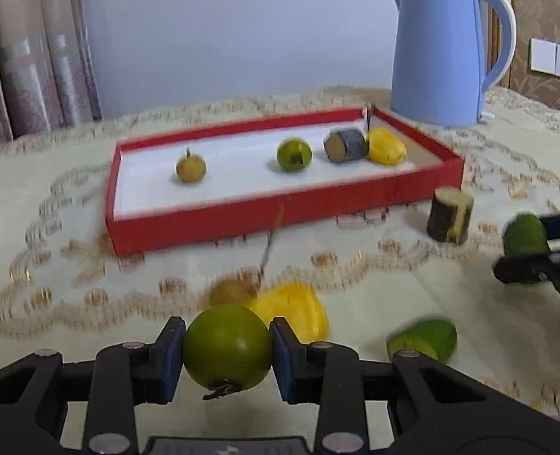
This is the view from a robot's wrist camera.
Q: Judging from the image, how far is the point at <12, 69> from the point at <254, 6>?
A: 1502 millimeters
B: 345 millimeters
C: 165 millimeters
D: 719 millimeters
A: D
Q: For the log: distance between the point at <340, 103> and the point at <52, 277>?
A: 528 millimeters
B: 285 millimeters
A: A
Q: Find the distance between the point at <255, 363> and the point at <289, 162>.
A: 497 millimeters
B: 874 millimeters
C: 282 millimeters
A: C
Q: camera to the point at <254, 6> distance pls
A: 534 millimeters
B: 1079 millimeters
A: B
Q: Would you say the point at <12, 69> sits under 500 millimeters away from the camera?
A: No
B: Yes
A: A
